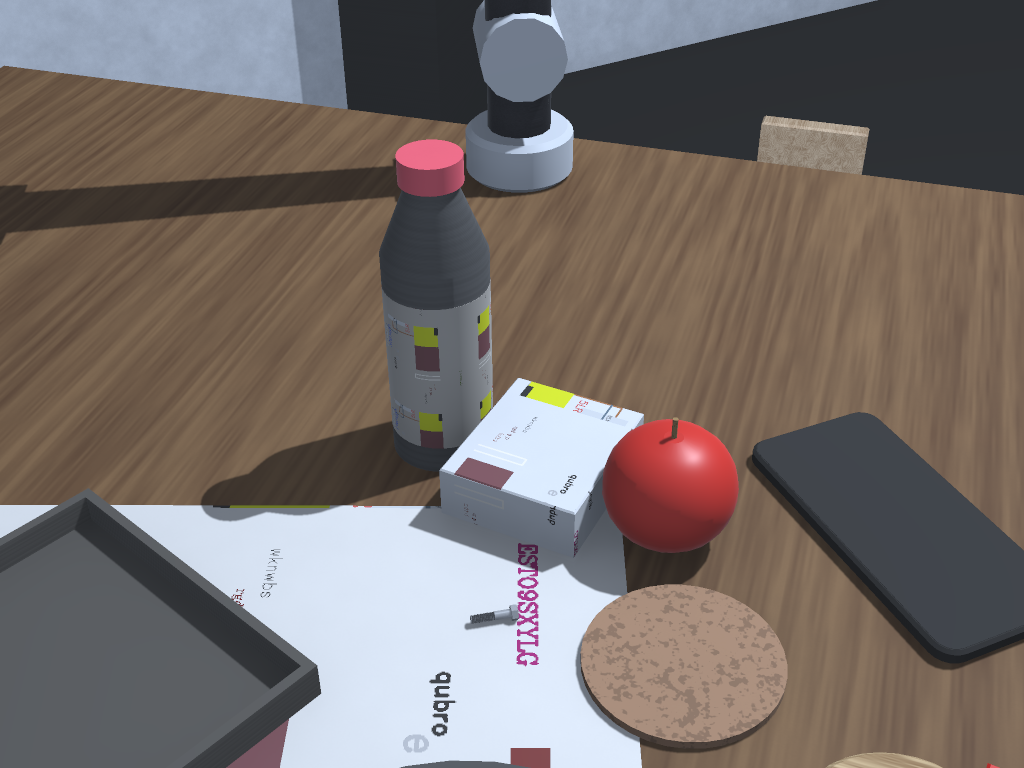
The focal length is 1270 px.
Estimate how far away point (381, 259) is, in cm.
58.1
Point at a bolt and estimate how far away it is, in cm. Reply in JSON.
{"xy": [496, 615], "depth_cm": 54.9}
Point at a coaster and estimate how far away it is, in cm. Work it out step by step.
Location: (683, 666)
Opposite edges: (581, 667), (786, 667)
Size in the image = 786 − 581 = 205 px
True size ≈ 8.5 cm
Depth = focal length × true size ÷ size in the image = 1270 × 8.5 ÷ 205 = 52.7 cm
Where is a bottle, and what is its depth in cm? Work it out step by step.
Location: (435, 307)
Opposite edges: (383, 307), (490, 303)
Size in the image = √((490 − 383)² + (307 − 303)²) = 107 px
True size ≈ 5.0 cm
Depth = focal length × true size ÷ size in the image = 1270 × 5.0 ÷ 107 = 59.3 cm
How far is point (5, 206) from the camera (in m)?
0.862
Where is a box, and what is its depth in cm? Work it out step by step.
Location: (536, 466)
Opposite edges: (467, 437), (602, 484)
Size in the image = √((602 − 467)² + (484 − 437)²) = 143 px
True size ≈ 7.1 cm
Depth = focal length × true size ÷ size in the image = 1270 × 7.1 ÷ 143 = 63.1 cm
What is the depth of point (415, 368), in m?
0.599
